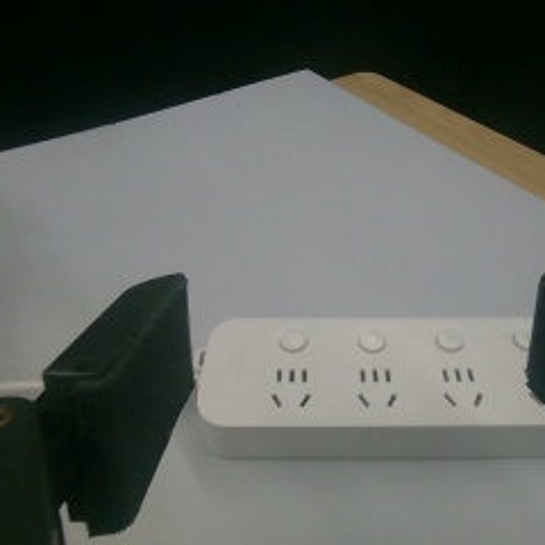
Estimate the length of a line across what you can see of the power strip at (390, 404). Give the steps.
Actual size ≈ 7.1 cm
Edge pixels: (390, 319), (390, 455)
Apparent size = 455 - 319 = 136 px
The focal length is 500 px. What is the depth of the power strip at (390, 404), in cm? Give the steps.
Distance from the camera = focal length · actual size / apparent size = 500 · 7.1 / 136 = 26.1 cm
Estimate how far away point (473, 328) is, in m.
0.271
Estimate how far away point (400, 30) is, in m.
1.246
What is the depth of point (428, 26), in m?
1.323
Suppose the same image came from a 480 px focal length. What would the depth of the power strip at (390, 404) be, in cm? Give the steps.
Distance from the camera = focal length · actual size / apparent size = 480 · 7.1 / 136 = 25.1 cm
